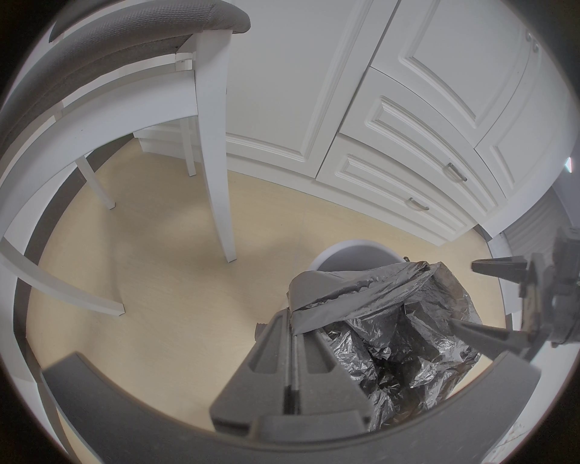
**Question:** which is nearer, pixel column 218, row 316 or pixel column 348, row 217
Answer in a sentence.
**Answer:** The nearer one is pixel column 218, row 316.

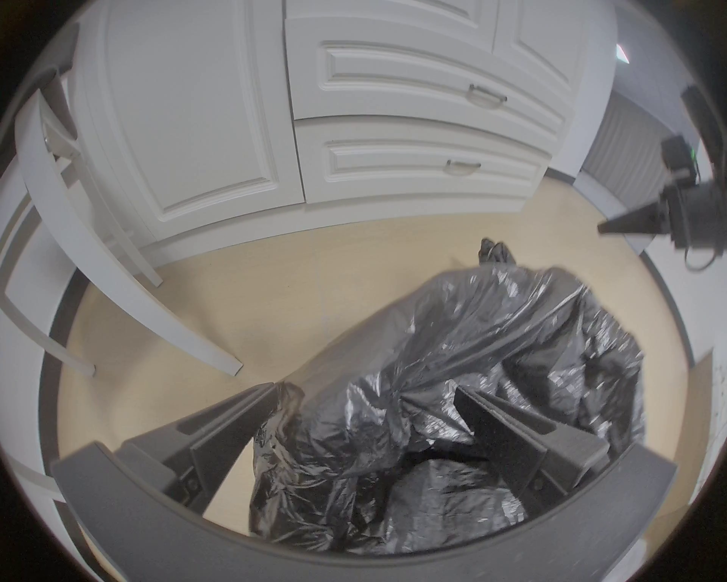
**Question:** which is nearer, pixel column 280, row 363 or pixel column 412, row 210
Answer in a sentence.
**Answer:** The nearer one is pixel column 280, row 363.

